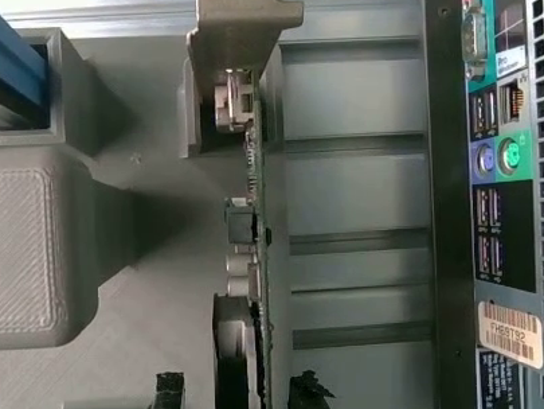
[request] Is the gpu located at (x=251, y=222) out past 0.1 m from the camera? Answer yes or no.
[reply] yes
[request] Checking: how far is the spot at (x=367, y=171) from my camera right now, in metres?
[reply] roughly 0.23 m
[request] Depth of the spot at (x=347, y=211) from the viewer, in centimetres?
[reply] roughly 23 cm
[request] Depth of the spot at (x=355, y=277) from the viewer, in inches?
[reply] roughly 9 in
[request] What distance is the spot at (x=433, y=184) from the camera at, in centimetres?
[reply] roughly 21 cm
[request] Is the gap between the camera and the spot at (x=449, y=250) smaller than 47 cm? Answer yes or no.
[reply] yes
